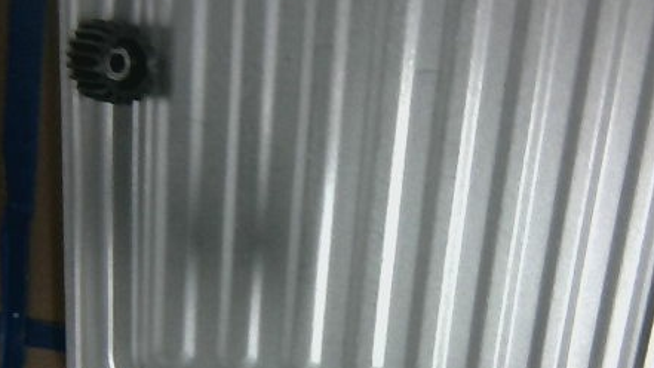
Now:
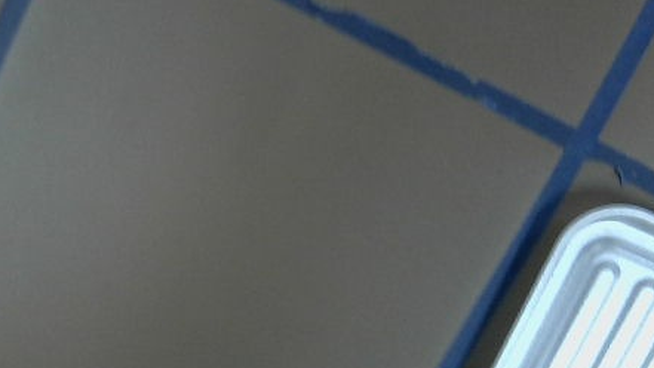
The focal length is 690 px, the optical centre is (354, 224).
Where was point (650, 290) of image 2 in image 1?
out of view
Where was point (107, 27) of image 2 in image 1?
out of view
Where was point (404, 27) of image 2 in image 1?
out of view
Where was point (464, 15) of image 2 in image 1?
out of view
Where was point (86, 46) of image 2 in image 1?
out of view
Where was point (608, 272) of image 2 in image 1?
out of view
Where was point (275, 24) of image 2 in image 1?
out of view
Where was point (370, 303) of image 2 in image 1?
out of view
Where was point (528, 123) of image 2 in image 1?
out of view
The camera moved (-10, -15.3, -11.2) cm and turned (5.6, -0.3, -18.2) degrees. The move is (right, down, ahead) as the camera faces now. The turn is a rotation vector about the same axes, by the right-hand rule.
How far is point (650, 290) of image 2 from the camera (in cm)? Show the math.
In image 1: out of view, so can't triangulate
Estimated depth ≈ 30.2 cm
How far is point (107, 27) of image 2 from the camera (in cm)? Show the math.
In image 1: out of view, so can't triangulate
Estimated depth ≈ 29.4 cm
